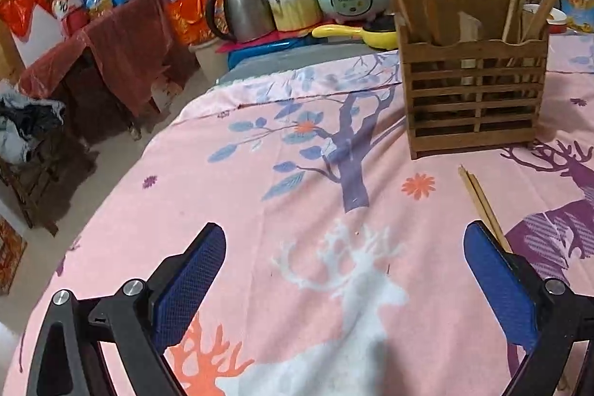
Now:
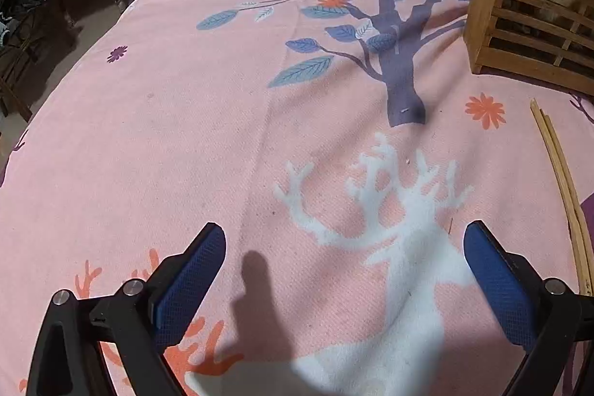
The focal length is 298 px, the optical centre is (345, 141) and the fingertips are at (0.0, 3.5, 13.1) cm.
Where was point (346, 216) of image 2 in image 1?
[317, 270]
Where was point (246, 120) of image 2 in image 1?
[250, 220]
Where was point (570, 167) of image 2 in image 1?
[494, 208]
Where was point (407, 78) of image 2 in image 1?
[357, 177]
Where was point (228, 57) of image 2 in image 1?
[234, 181]
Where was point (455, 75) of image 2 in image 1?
[396, 164]
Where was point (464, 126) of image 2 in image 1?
[400, 201]
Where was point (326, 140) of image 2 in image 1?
[303, 227]
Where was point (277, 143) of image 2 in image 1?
[271, 232]
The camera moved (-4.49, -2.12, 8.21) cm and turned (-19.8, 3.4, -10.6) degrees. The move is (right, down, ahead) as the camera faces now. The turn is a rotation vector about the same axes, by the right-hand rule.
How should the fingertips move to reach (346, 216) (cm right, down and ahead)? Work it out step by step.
Same point in image 1: (317, 270)
Lens distortion: too large to triangulate
Depth ≈ 14.1 cm
Right of the camera = (x − centre x) × depth / focal length = (346 − 345) × 14.1 / 298 = 0.0 cm
Down from the camera = (y − centre y) × depth / focal length = (216 − 141) × 14.1 / 298 = 3.5 cm
From the fingertips = (right, down, depth) − fingertips = (0.0, 3.5, 14.1) − (0.0, 3.5, 13.1) = (0.0, 0.0, 1.0) cm
Would closing now pinch that exact spot? maybe
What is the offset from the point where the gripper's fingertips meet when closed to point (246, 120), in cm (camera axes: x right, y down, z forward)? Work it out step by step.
Same point in image 1: (250, 220)
Lens distortion: too large to triangulate
Depth ≈ 17.3 cm
Right of the camera ≈ -6.0 cm
Down from the camera ≈ -1.3 cm
From the fingertips = (right, down, depth) − fingertips = (-6.0, -1.3, 17.3) − (0.0, 3.5, 13.1) = (-6.0, -4.8, 4.2) cm
Would closing now pinch that exact spot? no
